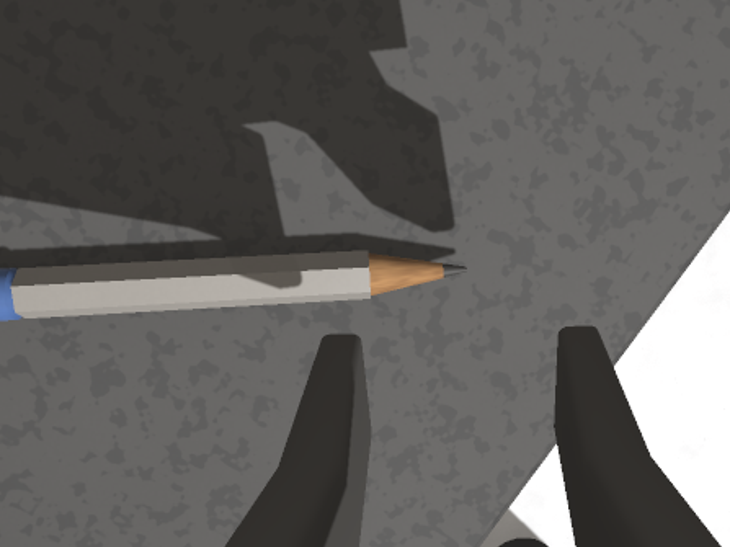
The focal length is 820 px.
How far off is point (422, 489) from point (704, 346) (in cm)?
81.9

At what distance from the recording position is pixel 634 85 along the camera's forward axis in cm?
14.8

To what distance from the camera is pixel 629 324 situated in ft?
0.52

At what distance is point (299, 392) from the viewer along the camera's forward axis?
161mm

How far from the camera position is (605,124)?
5.90 inches

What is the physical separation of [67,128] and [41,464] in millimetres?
65

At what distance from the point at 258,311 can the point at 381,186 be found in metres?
0.03

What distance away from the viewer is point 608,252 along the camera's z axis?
0.15 metres

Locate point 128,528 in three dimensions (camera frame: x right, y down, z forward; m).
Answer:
(-0.046, 0.050, 0.167)

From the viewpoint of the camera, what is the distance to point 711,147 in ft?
0.49

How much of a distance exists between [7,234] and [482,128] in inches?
3.46

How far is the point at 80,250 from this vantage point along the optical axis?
0.506 ft

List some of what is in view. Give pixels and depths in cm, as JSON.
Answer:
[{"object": "pencil", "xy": [188, 284], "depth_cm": 14.7}]

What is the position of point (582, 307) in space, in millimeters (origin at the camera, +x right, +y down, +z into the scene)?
(43, 7, 158)

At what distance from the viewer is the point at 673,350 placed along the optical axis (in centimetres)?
89.4
